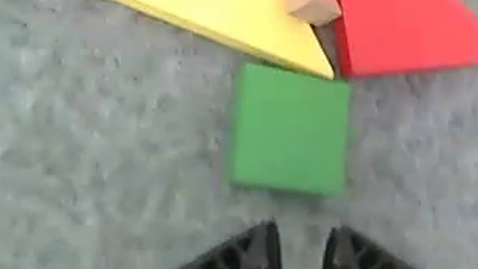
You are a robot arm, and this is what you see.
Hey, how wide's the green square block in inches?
1.5 inches
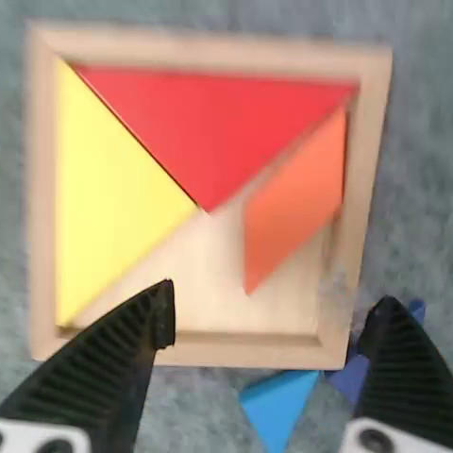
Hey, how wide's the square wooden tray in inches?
5.1 inches
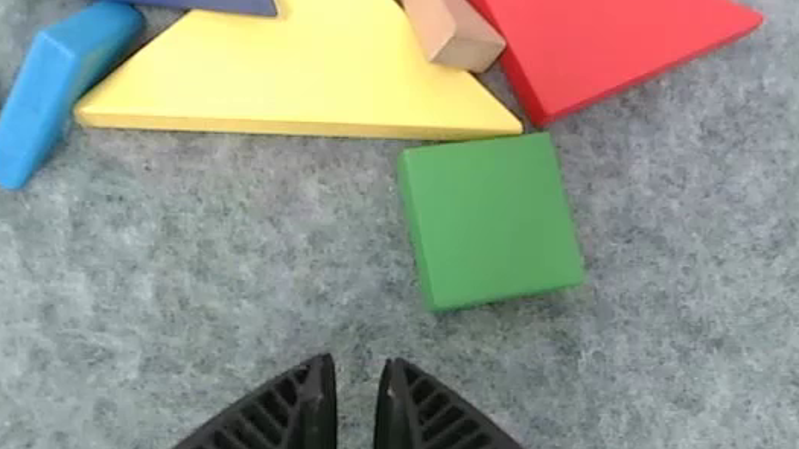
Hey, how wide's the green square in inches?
1.5 inches
